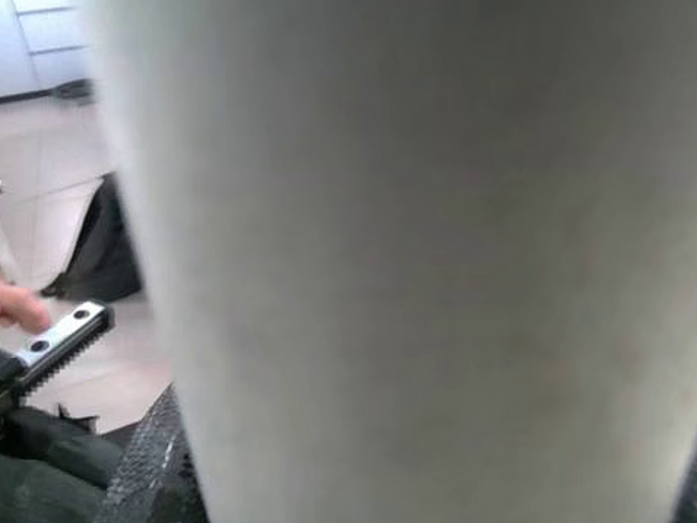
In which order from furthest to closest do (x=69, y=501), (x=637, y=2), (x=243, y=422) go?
(x=69, y=501)
(x=243, y=422)
(x=637, y=2)

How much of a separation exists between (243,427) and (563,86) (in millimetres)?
44

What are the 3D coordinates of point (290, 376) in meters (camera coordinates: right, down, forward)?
(-0.006, 0.011, 0.058)

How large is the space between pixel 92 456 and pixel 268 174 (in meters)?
0.180

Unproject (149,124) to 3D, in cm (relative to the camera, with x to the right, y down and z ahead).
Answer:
(-1.7, -1.2, 5.0)

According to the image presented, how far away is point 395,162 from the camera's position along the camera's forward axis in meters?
0.047

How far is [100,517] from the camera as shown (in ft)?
0.211

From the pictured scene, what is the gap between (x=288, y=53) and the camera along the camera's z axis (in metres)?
0.045

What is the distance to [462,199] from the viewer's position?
1.90 inches

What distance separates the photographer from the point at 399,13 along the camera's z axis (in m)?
0.043

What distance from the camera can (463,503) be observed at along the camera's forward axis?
2.44 inches

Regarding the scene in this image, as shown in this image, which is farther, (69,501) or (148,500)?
(69,501)

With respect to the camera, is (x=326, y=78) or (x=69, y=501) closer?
(x=326, y=78)

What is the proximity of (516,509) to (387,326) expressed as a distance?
2.6 cm

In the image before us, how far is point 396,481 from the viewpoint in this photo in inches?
2.41

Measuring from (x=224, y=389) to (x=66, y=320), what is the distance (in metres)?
0.186

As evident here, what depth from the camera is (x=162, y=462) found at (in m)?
0.067

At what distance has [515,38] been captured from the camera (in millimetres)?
43

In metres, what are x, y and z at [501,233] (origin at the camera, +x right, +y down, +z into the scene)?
(0.013, -0.002, 0.049)

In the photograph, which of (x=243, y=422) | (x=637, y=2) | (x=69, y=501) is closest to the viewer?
(x=637, y=2)

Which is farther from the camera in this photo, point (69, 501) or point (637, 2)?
point (69, 501)

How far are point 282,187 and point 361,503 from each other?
1.36 inches
